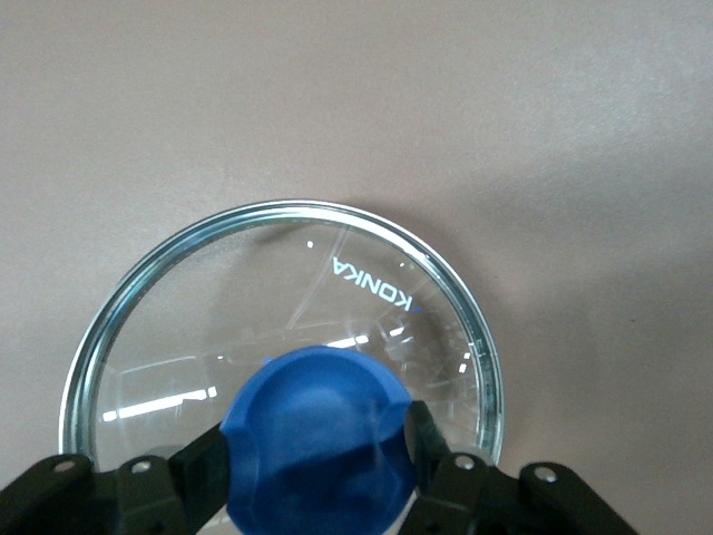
<question>Are the camera and the lid seen at (167, 323) less than 20 in apart? Write 1 for yes and 0 for no.</question>
<answer>1</answer>
<question>Find the depth of pixel (228, 271). Give it in inches. Reply in plain English.</question>
<answer>The camera sees pixel (228, 271) at a depth of 8.0 in.</answer>
<question>Depth of pixel (18, 152) from the viewer, in inches? Reply in plain English.</question>
<answer>The camera is separated from pixel (18, 152) by 8.6 in.</answer>
